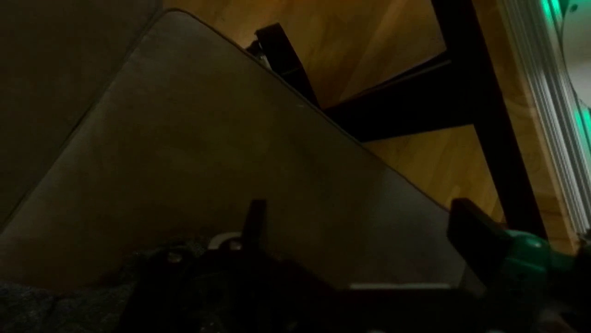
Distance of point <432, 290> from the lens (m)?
0.095 m, roughly.
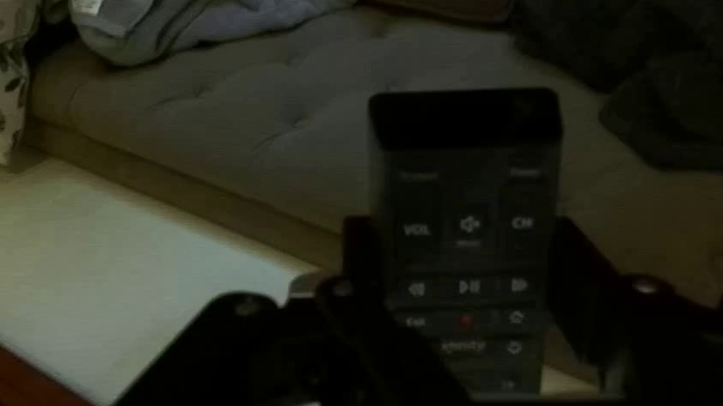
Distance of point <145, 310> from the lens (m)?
0.690 m, roughly.
